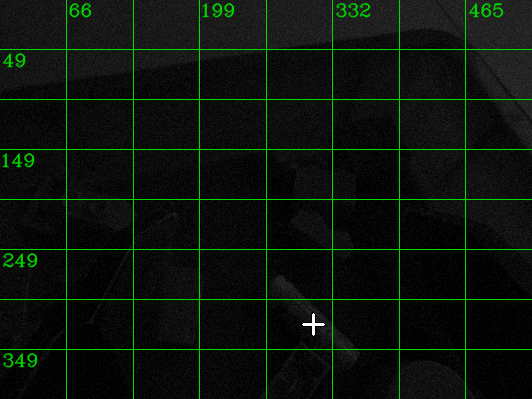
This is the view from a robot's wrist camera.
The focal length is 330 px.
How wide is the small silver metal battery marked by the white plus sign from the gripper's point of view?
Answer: 0.5 inches
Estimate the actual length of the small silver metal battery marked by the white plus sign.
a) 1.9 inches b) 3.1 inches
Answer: a
